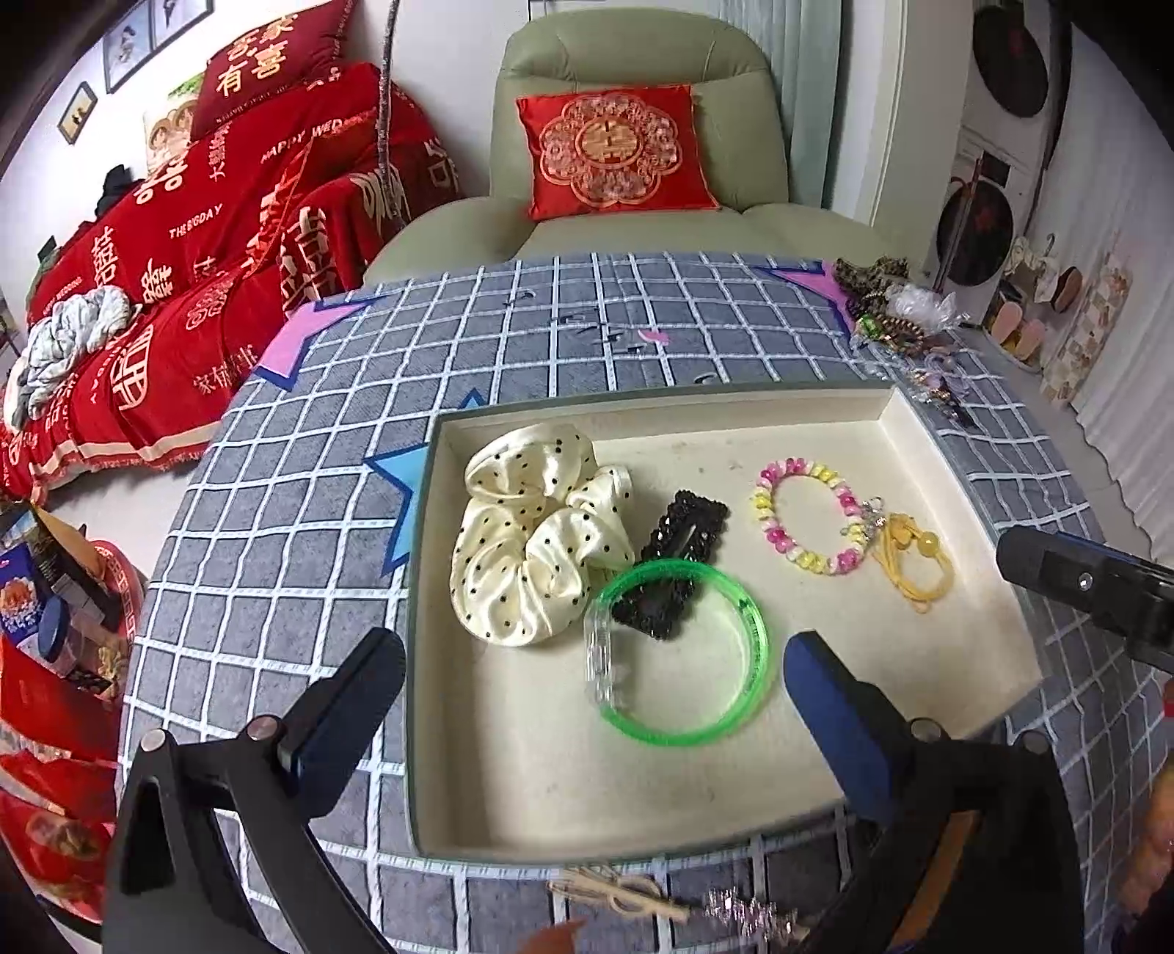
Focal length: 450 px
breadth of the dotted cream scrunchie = 0.07 meters
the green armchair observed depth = 0.77 meters
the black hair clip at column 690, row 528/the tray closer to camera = The tray
